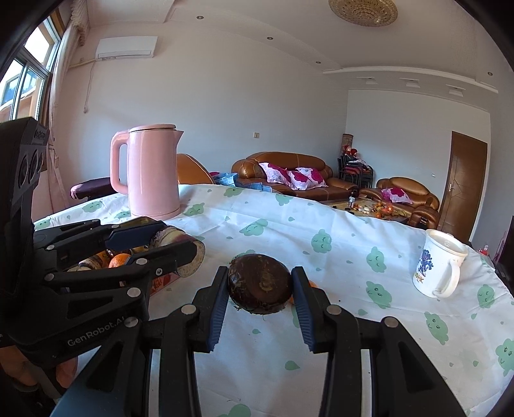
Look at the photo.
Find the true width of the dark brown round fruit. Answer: About 3.6 cm
